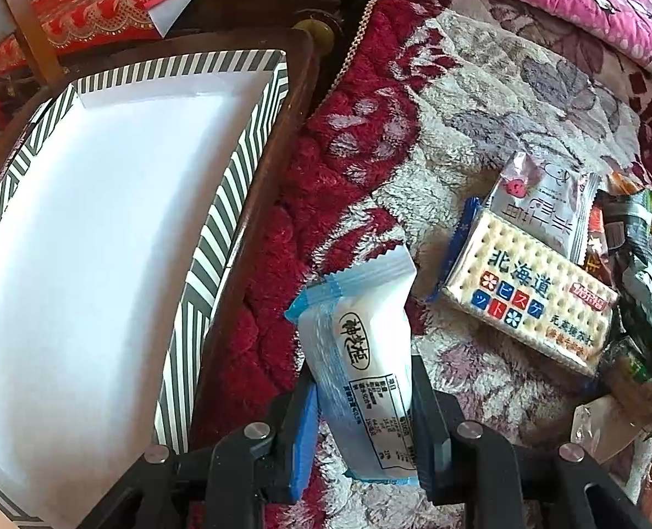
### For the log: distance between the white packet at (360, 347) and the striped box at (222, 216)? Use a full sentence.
A straight line from the white packet at (360, 347) to the striped box at (222, 216) would be 10.0 cm long.

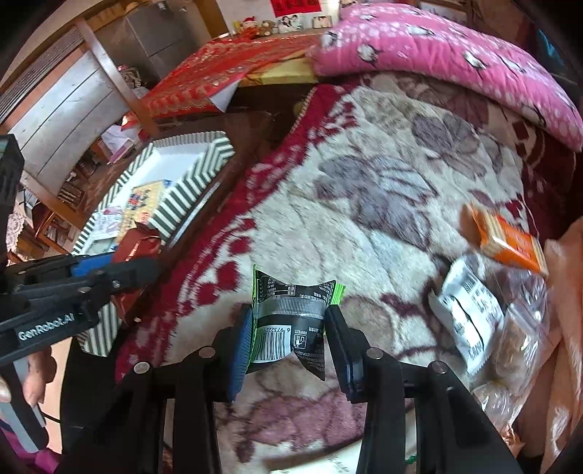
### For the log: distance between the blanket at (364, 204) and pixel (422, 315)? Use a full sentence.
A straight line from the blanket at (364, 204) to pixel (422, 315) would be 11.1 cm long.

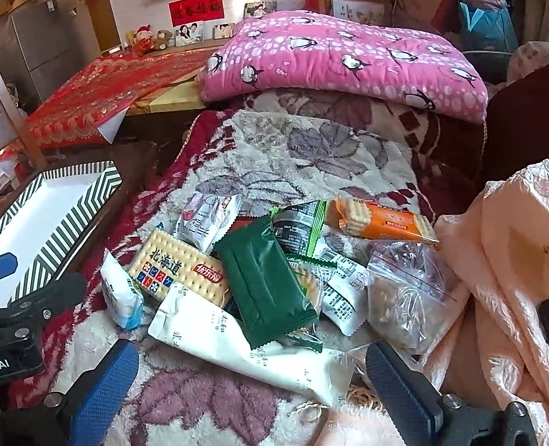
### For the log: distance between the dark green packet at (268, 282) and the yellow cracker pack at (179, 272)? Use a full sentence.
A straight line from the dark green packet at (268, 282) to the yellow cracker pack at (179, 272) would be 8.3 cm long.

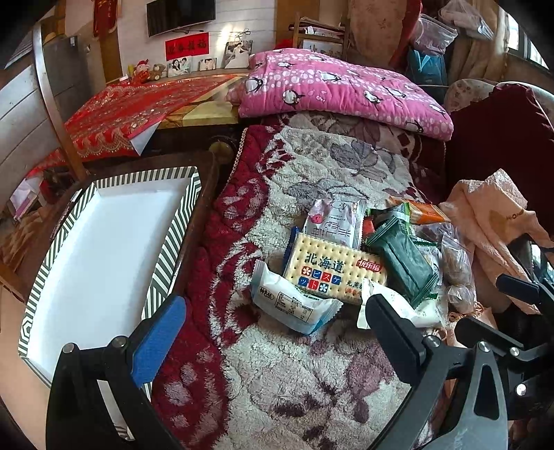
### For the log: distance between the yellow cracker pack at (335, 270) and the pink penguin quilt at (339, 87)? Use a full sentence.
A straight line from the yellow cracker pack at (335, 270) to the pink penguin quilt at (339, 87) would be 41.2 cm long.

